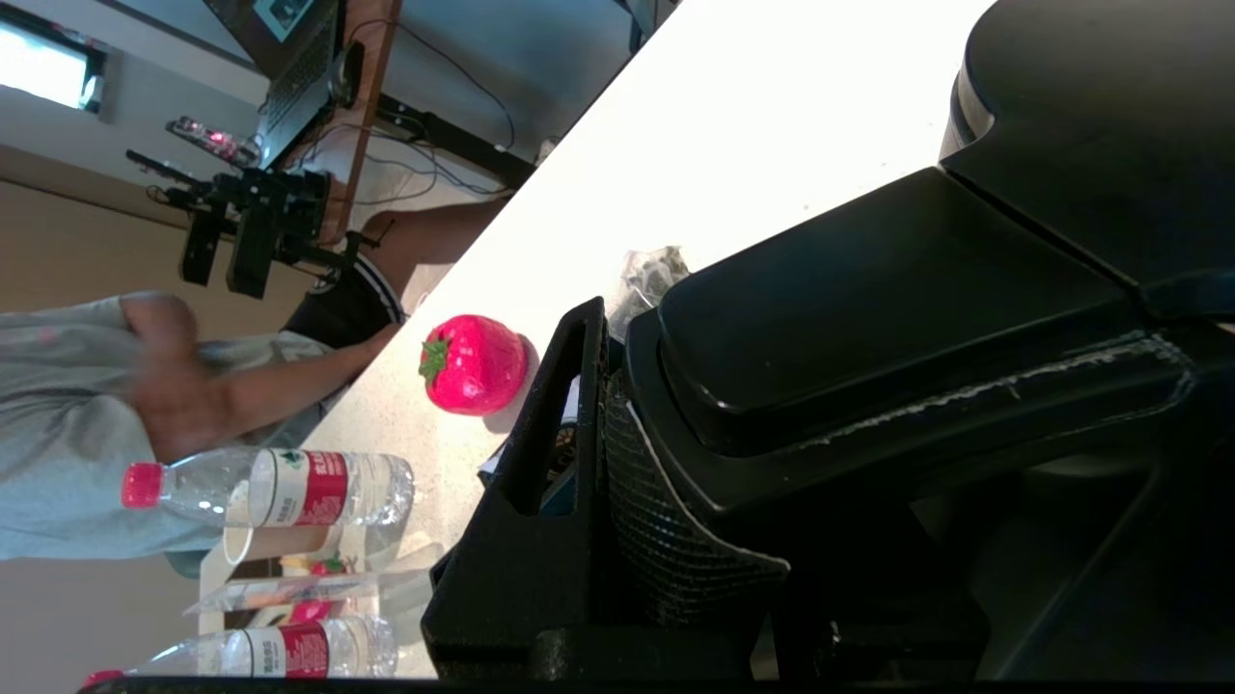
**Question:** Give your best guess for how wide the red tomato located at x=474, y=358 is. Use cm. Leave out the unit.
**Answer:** 7.8

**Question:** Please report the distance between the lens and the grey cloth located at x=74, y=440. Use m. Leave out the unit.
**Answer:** 0.824

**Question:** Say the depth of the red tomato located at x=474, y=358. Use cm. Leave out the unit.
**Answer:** 44.5

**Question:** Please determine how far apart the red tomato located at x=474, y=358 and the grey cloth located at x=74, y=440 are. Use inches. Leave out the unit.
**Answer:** 29.0

